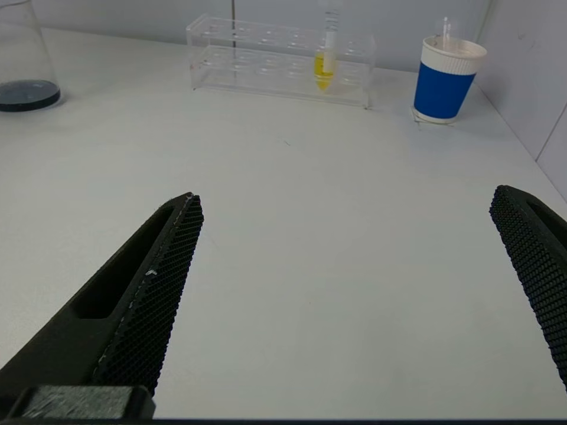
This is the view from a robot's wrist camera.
- Okay, how far behind the point at (328, 405) does the yellow tube at (319, 71) sit in centimeters? Roughly is fine.
- Looks like 30 cm.
- Given 40 cm, is the point at (223, 231) nearer the camera than that? (yes/no)
- yes
- Which is the far one, the point at (187, 332) or the point at (518, 160)?
- The point at (518, 160) is further away.
- Distance from the point at (418, 199) to the yellow tube at (319, 71) in centimeters? Roughly is fine.
- About 24 cm.
